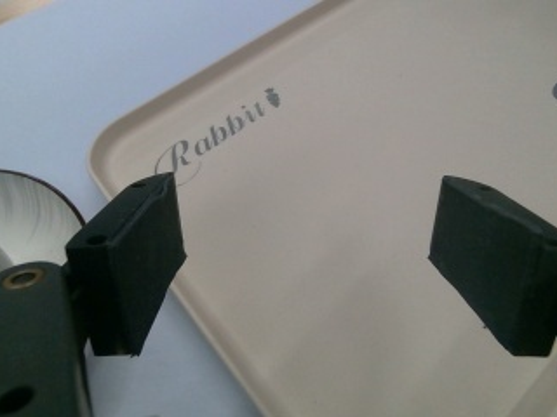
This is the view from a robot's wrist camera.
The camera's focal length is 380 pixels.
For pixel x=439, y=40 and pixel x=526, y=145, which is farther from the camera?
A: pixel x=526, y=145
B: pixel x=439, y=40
B: pixel x=439, y=40
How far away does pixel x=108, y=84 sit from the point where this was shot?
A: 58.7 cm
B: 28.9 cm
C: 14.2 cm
B: 28.9 cm
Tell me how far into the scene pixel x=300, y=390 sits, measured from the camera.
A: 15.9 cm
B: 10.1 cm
A: 15.9 cm
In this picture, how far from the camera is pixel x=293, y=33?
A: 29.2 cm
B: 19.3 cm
A: 29.2 cm
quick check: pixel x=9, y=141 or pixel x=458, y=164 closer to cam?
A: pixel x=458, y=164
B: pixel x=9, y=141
A: pixel x=458, y=164
